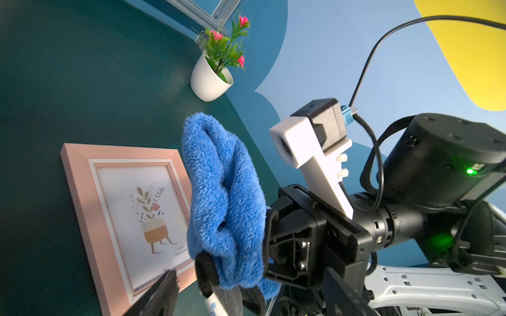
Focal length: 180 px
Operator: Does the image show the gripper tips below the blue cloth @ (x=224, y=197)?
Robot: yes
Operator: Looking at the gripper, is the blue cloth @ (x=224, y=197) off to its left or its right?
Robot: left
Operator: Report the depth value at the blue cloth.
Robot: ~4.2 in
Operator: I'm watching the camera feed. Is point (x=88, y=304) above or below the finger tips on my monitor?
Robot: below
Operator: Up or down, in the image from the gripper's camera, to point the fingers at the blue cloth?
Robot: up
